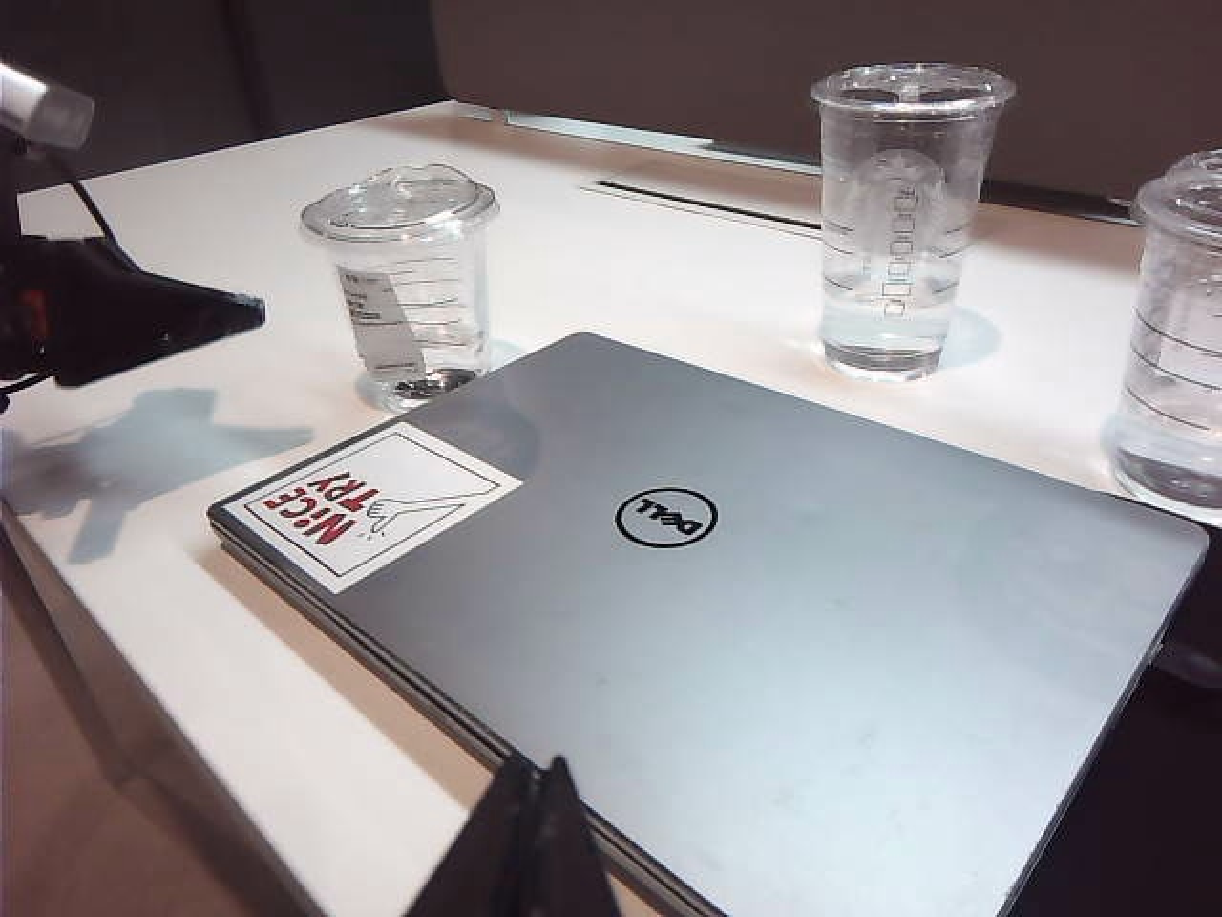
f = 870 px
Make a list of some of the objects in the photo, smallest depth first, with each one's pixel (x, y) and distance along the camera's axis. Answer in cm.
1. silver laptop: [783, 656], 27.3 cm
2. clear plastic cup: [1163, 438], 35.3 cm
3. clear plastic cup: [905, 149], 40.3 cm
4. clear plastic cup: [405, 245], 41.5 cm

